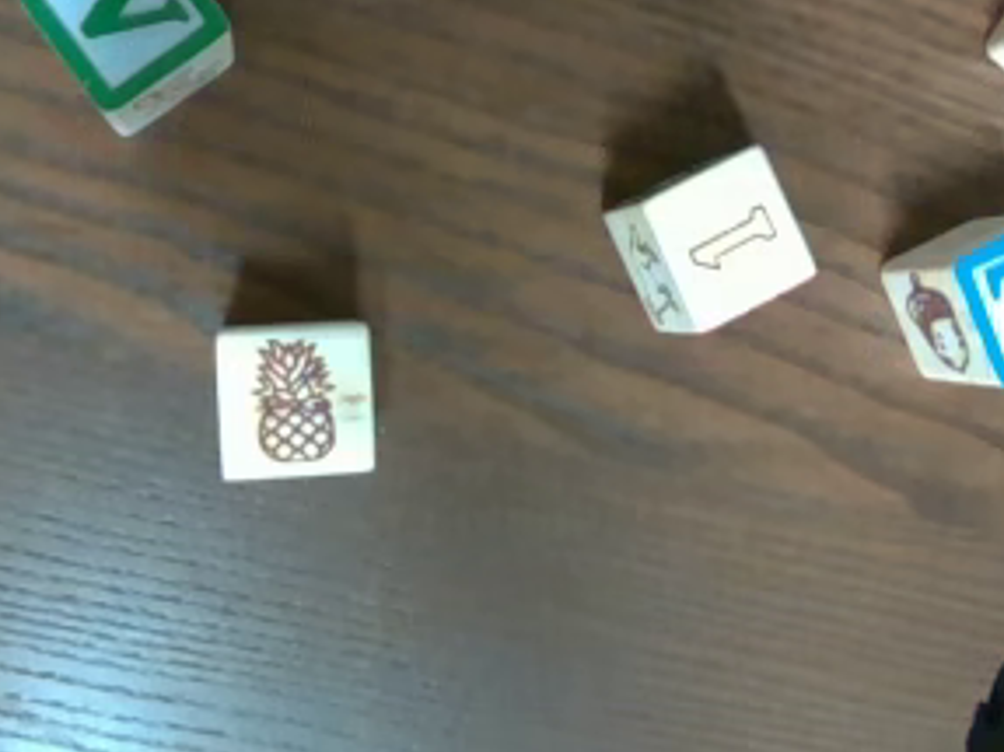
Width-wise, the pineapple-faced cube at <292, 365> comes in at 3.0cm.
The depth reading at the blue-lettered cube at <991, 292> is 24.5cm.
